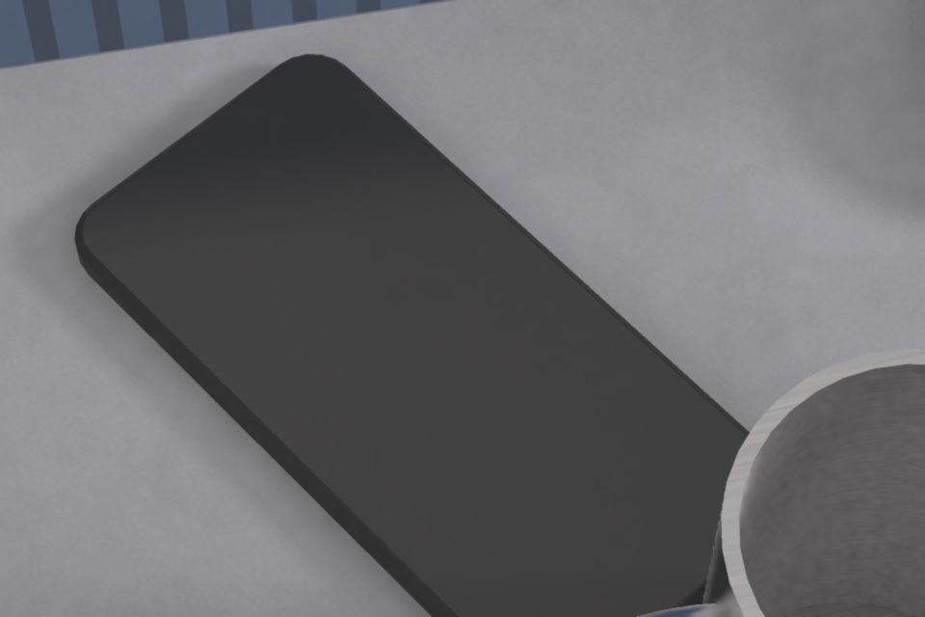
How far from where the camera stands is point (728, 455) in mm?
588

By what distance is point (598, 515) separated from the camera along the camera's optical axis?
0.58 meters

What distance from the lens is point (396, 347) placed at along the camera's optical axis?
1.970 feet

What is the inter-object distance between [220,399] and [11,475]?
0.05 meters

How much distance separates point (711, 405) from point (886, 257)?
0.193 feet

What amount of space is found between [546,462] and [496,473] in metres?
0.01

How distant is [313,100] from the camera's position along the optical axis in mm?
632

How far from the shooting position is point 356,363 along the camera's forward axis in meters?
0.60

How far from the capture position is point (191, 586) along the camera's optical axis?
0.58m

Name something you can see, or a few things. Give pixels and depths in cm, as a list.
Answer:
- phone (417, 357): 59.9 cm

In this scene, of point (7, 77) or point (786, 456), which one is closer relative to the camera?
point (786, 456)

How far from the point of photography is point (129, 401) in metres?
0.60

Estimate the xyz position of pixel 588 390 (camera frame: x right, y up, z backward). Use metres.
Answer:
(0.026, -0.017, -0.596)

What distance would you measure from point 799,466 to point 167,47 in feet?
0.68

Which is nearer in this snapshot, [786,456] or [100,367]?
[786,456]

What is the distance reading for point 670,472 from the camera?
58.6cm

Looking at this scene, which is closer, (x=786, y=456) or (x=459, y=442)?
(x=786, y=456)

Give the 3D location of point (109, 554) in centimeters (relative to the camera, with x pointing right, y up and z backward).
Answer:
(-7.3, -5.1, -58.5)
